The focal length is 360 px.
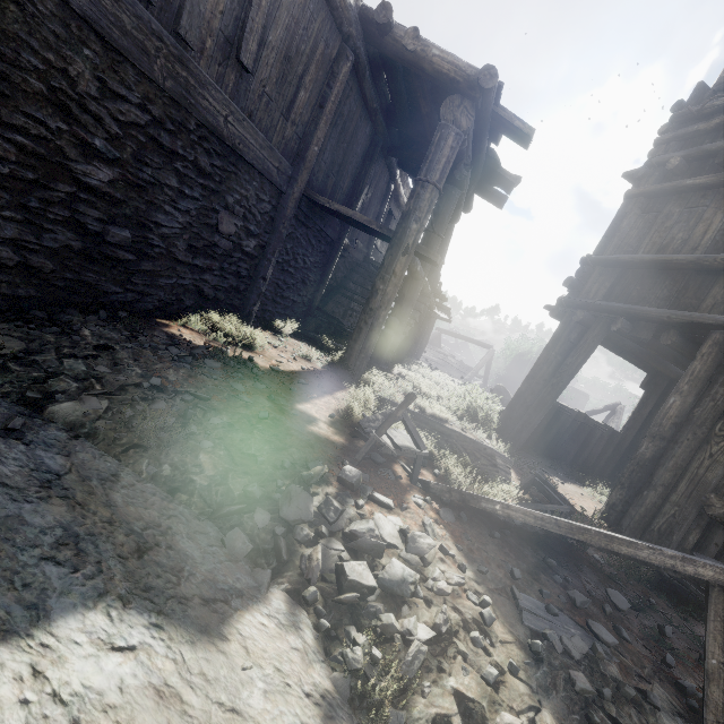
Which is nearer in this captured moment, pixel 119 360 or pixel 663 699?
pixel 663 699

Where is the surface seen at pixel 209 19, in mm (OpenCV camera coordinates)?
(-1476, -3320, 3512)

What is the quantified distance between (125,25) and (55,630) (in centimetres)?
402

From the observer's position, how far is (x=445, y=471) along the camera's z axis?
3799mm

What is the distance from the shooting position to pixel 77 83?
278 cm

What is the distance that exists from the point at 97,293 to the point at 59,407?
1831mm

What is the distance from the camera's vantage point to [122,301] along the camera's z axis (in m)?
3.99

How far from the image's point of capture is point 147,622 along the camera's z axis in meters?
1.38

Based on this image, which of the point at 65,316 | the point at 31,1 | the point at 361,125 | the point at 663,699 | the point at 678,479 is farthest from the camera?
the point at 361,125

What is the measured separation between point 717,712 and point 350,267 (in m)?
9.48

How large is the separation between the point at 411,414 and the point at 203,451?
2585 millimetres

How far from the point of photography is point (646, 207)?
6.42m

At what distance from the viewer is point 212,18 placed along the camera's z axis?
3.53 metres

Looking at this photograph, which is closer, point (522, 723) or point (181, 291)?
point (522, 723)

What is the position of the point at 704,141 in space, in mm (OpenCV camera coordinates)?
(5609, -3607, 5934)

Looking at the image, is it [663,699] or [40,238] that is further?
[40,238]

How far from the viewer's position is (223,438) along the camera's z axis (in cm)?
271

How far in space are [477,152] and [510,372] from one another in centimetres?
3498

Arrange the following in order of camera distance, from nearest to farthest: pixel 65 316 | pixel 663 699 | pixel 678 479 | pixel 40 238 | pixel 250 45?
pixel 663 699 → pixel 40 238 → pixel 65 316 → pixel 250 45 → pixel 678 479

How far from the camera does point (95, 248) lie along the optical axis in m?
3.46

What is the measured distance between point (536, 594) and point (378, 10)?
7577 mm

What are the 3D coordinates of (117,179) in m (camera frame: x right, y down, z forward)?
(-2.26, -1.69, 3.35)

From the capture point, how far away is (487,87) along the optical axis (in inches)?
207
